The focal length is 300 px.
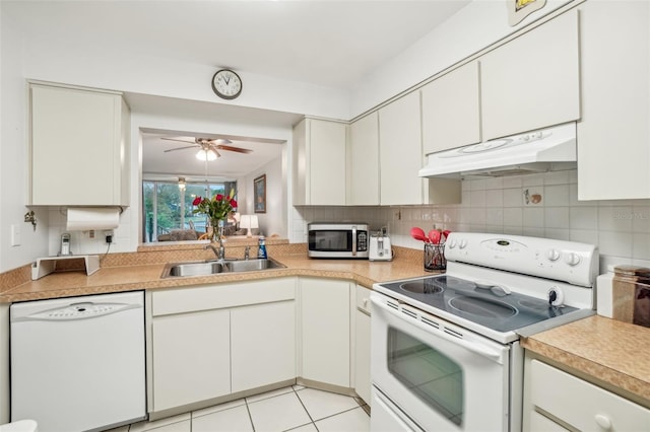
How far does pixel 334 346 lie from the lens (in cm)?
199

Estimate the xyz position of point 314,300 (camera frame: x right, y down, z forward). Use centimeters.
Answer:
(-7, 57, 203)

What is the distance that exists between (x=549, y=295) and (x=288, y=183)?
82.7 inches

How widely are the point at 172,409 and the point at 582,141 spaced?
2432 mm

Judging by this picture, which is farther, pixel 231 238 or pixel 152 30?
pixel 231 238

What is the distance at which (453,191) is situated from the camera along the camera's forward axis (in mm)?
1883

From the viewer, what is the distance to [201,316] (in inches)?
72.1

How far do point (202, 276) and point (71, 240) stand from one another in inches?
41.7

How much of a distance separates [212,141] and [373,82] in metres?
2.86

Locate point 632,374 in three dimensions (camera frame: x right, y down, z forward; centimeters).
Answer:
(77, 40, 76)

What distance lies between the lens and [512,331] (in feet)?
3.32

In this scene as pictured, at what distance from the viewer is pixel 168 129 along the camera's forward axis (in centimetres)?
235

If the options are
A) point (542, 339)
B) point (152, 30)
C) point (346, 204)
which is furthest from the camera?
point (346, 204)

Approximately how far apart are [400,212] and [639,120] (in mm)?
1599

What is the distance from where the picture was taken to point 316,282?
203 centimetres

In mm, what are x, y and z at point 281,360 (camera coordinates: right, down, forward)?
(-291, 975, 2043)

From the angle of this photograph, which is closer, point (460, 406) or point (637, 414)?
point (637, 414)

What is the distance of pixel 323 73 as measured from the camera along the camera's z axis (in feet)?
7.55

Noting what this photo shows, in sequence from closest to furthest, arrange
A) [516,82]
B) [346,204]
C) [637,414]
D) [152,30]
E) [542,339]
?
[637,414]
[542,339]
[516,82]
[152,30]
[346,204]

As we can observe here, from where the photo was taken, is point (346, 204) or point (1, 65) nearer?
point (1, 65)

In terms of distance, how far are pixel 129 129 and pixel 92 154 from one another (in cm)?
45

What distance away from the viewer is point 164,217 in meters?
7.32

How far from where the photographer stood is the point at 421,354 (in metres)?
1.30
